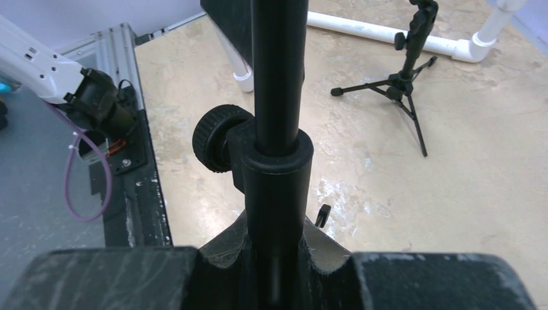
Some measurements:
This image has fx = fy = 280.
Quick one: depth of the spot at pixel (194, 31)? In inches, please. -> 25.4
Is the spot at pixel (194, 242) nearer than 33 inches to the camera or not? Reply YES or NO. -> YES
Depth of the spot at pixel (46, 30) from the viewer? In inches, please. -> 25.4
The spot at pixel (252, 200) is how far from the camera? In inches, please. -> 3.0
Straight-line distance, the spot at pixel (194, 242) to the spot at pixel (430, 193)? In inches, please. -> 14.8
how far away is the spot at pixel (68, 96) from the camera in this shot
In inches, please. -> 16.3
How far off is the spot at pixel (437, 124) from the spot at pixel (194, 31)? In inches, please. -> 21.6
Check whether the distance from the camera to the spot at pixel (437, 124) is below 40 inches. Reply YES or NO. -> YES
